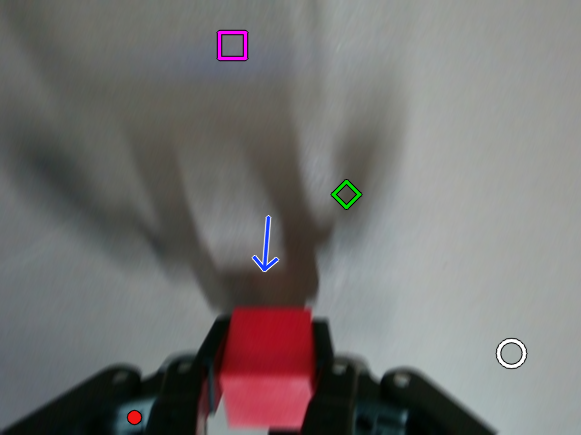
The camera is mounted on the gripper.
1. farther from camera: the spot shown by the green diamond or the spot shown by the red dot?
Checking the spot shown by the green diamond against the spot shown by the red dot, the farther from the camera turns out to be the spot shown by the green diamond.
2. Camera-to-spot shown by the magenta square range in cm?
The photo places the spot shown by the magenta square at a depth of 10.5 centimetres.
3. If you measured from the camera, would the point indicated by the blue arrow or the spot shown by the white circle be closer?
When the point indicated by the blue arrow and the spot shown by the white circle are compared by distance to the camera, the closer is the point indicated by the blue arrow.
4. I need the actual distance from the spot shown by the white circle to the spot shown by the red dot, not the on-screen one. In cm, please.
The vector from the spot shown by the white circle to the spot shown by the red dot has a length of 19.9 centimetres.
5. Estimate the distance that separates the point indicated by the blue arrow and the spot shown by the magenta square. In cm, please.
The point indicated by the blue arrow and the spot shown by the magenta square sit about 9.0 centimetres from each other.
